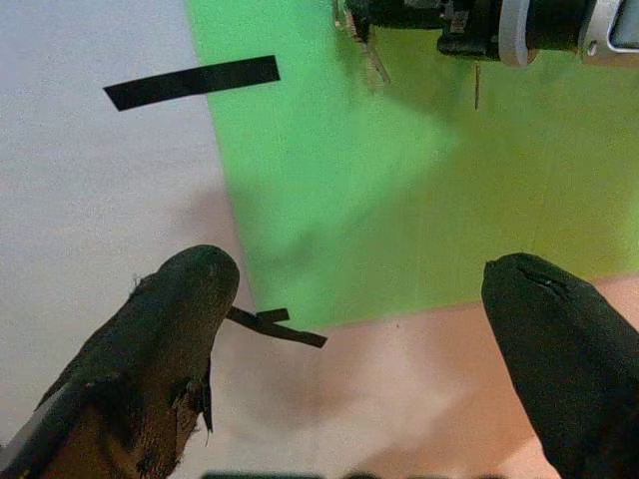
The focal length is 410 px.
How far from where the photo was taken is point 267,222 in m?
0.332

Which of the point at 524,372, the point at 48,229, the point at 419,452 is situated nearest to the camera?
the point at 524,372

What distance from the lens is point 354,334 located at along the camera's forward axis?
0.416m

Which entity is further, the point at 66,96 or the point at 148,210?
the point at 148,210

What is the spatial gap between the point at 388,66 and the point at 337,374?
1.024 feet

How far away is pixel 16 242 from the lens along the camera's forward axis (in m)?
0.306

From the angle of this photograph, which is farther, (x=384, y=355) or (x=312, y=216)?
(x=384, y=355)

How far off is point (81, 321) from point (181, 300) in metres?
0.341

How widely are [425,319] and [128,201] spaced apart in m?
0.299

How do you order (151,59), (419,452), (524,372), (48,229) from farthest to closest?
1. (419,452)
2. (48,229)
3. (151,59)
4. (524,372)

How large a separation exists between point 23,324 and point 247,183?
231mm

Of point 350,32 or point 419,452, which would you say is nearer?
point 350,32

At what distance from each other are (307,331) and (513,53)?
297 millimetres

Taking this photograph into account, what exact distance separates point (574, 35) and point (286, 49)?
165mm

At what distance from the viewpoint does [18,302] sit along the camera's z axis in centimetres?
33.4

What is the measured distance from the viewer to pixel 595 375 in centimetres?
6.3

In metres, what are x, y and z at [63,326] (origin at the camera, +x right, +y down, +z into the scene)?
(-0.227, 0.075, 0.354)

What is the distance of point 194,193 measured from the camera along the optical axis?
1.014ft

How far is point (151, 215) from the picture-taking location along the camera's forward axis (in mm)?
313

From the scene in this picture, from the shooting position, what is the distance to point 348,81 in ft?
0.928

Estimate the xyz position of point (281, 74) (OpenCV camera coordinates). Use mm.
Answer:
(-29, -111, 273)

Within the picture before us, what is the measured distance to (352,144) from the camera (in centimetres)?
30.8

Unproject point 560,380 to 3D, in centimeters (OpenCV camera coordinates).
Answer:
(4.1, 2.4, 7.0)
